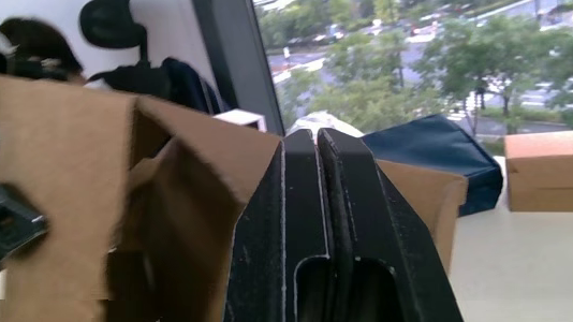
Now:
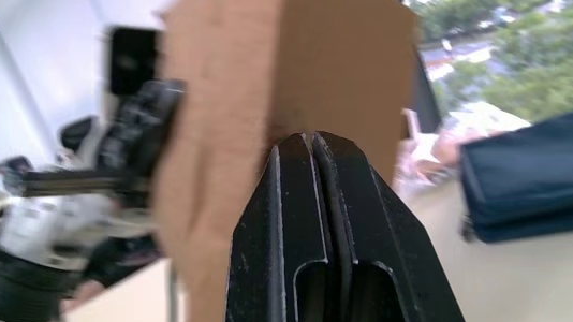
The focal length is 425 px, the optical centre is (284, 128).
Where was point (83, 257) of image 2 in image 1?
out of view
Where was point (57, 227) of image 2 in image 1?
out of view
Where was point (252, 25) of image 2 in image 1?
moved
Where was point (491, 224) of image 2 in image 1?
hidden
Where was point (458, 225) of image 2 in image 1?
hidden
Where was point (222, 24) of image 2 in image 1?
moved
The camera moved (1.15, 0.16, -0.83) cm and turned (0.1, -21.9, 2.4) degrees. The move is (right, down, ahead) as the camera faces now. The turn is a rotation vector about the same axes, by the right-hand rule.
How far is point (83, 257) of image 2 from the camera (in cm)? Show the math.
Match in image 1: out of view, so can't triangulate
Depth by eye ~ 28.0 cm
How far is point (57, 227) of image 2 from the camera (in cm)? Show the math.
Match in image 1: out of view, so can't triangulate
Depth by eye ~ 26.7 cm
